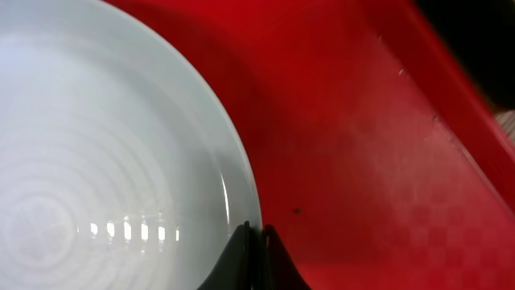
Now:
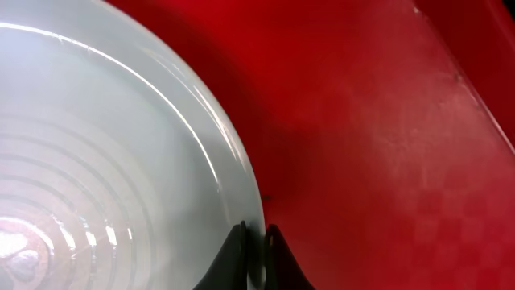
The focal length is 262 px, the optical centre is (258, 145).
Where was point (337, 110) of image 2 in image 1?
[346, 145]
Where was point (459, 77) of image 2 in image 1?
[436, 118]
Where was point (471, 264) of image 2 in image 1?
[457, 265]
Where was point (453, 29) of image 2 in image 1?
[428, 86]
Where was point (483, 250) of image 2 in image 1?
[465, 254]
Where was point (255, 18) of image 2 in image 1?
[287, 81]
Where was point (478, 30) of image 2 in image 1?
[445, 87]
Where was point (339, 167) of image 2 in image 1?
[349, 188]
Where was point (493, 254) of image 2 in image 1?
[473, 257]
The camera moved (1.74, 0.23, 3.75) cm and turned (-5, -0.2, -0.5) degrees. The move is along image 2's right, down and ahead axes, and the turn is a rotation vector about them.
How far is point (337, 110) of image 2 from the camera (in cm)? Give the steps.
Same point in image 1: (346, 145)
Lens distortion: small
With the camera's turn undone = (346, 145) rotated by (5, 0.2, 0.5) degrees = (347, 123)
Shift in y = 123 - 110 = 13 px
Pixels from centre = 123 - 145 = -22 px
Depth = (focal length * move down - pixels from centre * move ahead) / shift = (262 * 0.23 - (-22) * 3.75) / 13 = (60.26 - (-82.5)) / 13 = 142.76 / 13 = 11.0 cm
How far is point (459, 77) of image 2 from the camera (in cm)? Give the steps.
Same point in image 1: (436, 118)
Lens distortion: small
With the camera's turn undone = (436, 118) rotated by (5, 0.2, 0.5) degrees = (440, 96)
Shift in x = 440 - 459 = -19 px
Pixels from centre = 440 - 258 = 182 px
Depth = (focal length * move right - pixels from centre * move ahead) / shift = (262 * 1.74 - 182 * 3.75) / (-19) = (455.88 - 682.5) / (-19) = -226.62 / (-19) = 11.9 cm
